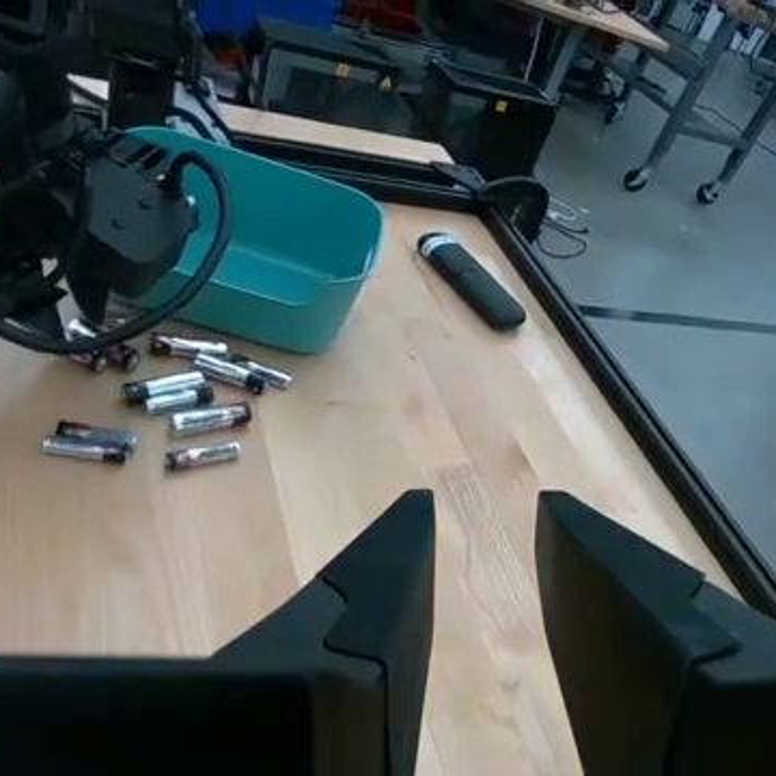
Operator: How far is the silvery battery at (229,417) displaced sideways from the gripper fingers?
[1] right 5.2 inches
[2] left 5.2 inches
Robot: [2]
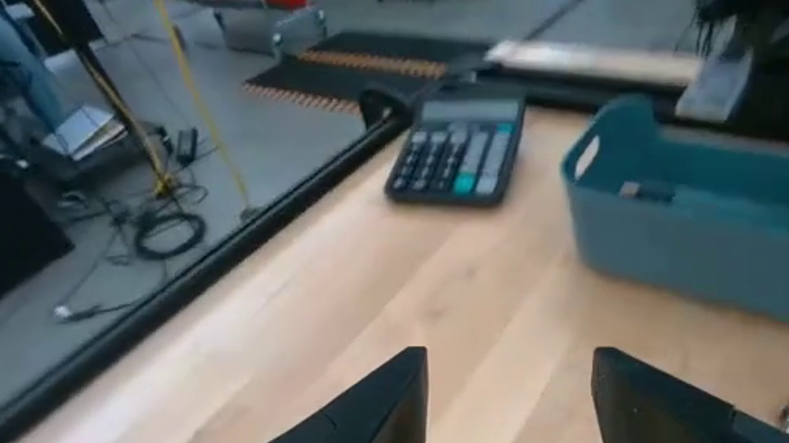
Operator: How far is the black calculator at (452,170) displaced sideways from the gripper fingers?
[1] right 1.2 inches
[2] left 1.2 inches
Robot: [2]
